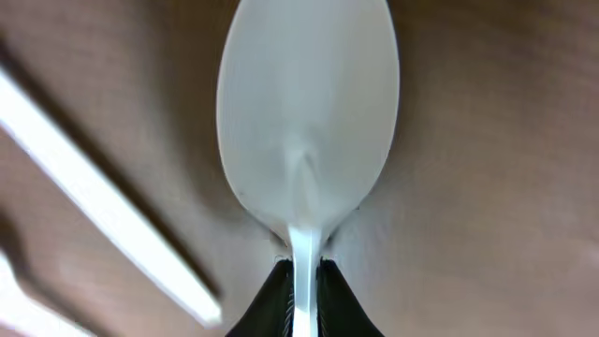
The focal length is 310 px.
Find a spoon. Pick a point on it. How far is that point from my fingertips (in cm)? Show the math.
Where the fingertips would meet: pixel (301, 276), depth ≈ 9.5 cm
Spoon: pixel (304, 122), depth ≈ 7.4 cm
Ahead = object depth - fingertip depth = 7.4 - 9.5 = -2.1 cm
Right of the fingertips ≈ 0.1 cm
Down from the fingertips ≈ -4.5 cm
Total distance = √(ahead² + right² + down²) = √((-2.1)² + 0.1² + (-4.5)²) = 5.0 cm
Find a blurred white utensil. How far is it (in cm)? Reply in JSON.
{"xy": [103, 202], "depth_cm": 9.1}
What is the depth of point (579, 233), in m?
0.104
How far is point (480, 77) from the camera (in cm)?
7.5
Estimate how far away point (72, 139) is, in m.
0.081
